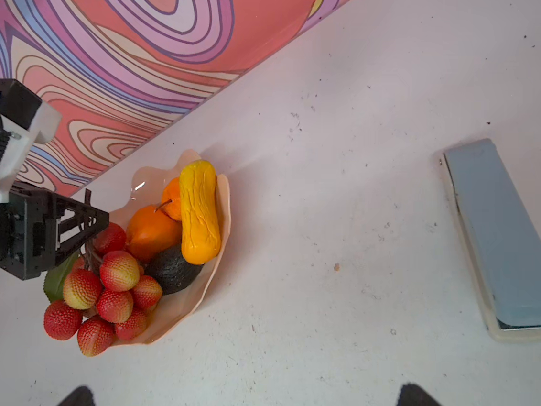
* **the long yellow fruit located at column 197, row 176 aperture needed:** 0.041 m.
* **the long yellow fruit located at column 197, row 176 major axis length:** 0.119 m.
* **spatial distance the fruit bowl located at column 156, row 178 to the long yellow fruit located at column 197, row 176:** 0.117 m.
